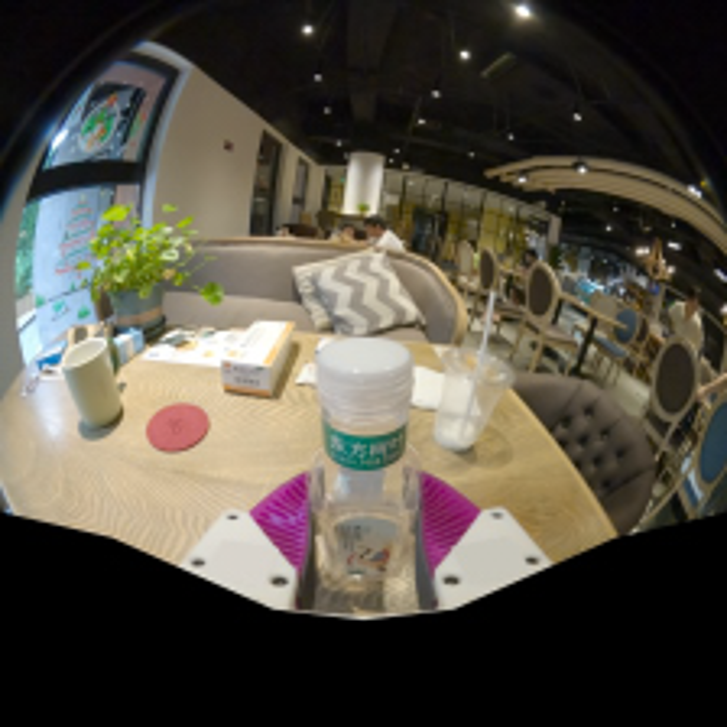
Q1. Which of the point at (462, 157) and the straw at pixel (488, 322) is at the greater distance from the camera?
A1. point at (462, 157)

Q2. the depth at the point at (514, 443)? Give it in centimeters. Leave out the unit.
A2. 34.6

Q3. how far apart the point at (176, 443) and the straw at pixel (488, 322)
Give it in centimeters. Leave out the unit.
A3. 38.2

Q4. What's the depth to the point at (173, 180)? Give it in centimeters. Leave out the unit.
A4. 132.6

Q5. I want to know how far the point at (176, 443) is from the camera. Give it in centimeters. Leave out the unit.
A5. 26.2

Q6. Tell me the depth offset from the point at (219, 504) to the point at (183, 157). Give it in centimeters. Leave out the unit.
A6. 110.0

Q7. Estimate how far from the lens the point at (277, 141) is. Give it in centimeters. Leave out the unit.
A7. 316.1

